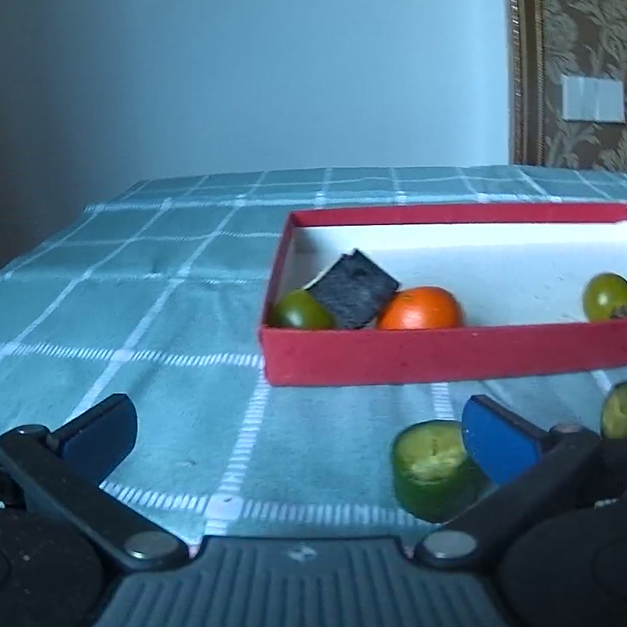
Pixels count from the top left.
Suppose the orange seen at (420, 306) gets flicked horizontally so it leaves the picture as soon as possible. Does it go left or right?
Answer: right
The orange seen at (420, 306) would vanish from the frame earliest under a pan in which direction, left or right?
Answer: left
